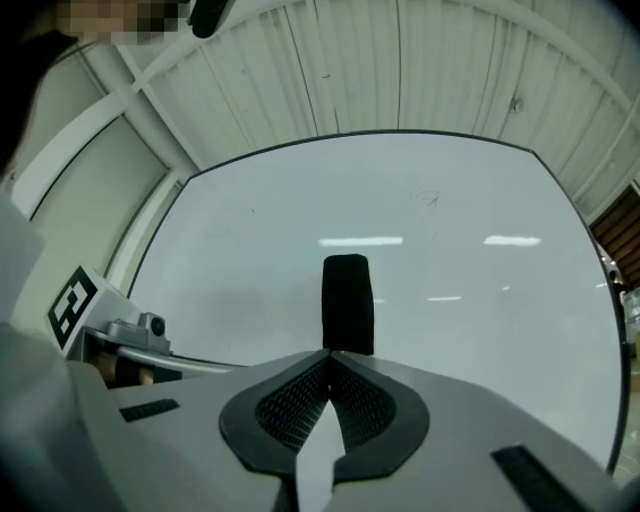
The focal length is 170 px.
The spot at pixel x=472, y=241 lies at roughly 7 inches from the camera.
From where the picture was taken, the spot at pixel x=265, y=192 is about 13 inches away.
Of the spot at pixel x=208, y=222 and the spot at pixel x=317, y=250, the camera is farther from the spot at pixel x=208, y=222.
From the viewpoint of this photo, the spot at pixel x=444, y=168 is 10 inches away.
